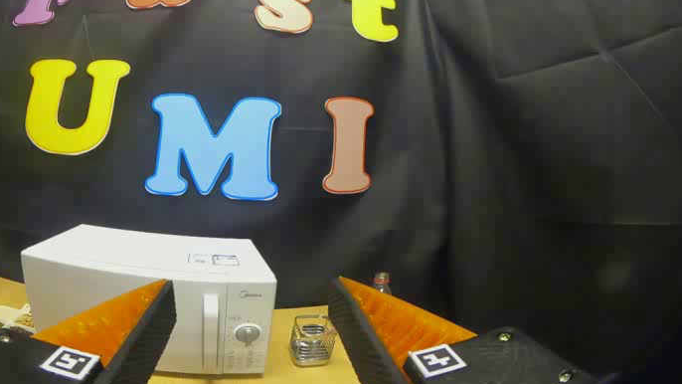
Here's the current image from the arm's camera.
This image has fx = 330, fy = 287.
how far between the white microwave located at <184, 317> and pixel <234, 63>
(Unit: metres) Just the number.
0.722
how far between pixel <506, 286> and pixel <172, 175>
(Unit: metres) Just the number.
0.897
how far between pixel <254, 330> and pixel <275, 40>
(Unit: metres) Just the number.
0.824
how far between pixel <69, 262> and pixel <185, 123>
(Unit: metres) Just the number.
0.528
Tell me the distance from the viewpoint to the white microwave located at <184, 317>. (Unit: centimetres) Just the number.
38.7
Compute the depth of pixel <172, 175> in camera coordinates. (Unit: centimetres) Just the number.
73.4
